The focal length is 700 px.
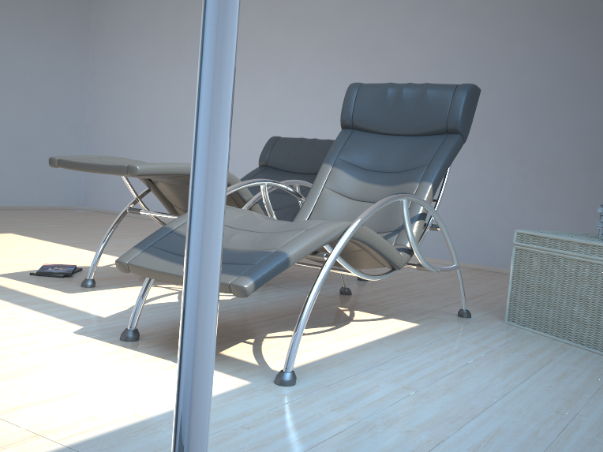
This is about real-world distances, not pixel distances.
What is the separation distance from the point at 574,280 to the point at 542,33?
301 cm

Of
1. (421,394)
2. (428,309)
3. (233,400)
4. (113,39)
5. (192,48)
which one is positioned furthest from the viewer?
(113,39)

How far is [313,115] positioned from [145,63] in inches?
95.0

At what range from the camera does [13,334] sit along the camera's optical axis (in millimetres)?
2770

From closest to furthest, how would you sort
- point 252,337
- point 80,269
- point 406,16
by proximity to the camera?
1. point 252,337
2. point 80,269
3. point 406,16

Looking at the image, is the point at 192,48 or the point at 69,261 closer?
the point at 69,261

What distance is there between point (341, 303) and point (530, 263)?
106 centimetres

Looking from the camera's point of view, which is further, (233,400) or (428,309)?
(428,309)

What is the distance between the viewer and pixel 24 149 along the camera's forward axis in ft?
26.4

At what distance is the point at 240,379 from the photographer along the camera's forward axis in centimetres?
240

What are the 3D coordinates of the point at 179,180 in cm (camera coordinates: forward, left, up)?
(360, 62, 23)

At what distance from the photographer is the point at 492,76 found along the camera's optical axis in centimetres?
588

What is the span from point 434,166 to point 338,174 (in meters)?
0.52

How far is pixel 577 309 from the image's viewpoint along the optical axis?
3.31m

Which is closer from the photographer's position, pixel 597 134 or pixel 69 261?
pixel 69 261

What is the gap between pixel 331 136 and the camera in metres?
6.77

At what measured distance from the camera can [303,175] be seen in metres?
4.70

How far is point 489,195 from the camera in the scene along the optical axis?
5.91 m

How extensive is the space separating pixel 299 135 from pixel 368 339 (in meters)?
4.11

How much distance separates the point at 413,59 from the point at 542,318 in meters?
3.39

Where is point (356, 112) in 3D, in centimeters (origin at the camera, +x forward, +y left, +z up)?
(386, -30, 63)

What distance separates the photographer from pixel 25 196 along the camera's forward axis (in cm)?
814

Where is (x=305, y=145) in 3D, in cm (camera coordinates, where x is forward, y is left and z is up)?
(482, -3, 55)
